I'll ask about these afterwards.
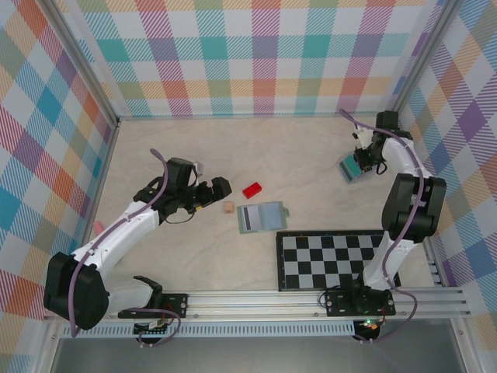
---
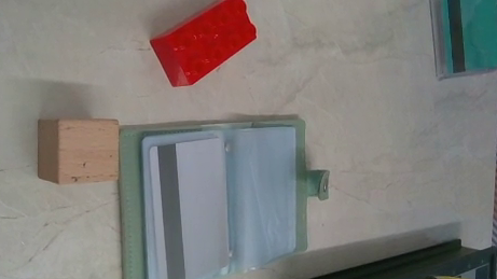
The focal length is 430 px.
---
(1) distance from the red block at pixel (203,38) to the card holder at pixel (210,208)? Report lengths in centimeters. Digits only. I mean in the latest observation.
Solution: 10.5
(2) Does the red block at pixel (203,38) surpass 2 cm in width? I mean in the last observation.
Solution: Yes.
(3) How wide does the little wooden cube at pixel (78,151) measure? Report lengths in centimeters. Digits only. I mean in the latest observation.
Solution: 3.9
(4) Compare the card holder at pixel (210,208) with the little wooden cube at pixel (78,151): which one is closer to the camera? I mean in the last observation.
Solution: little wooden cube
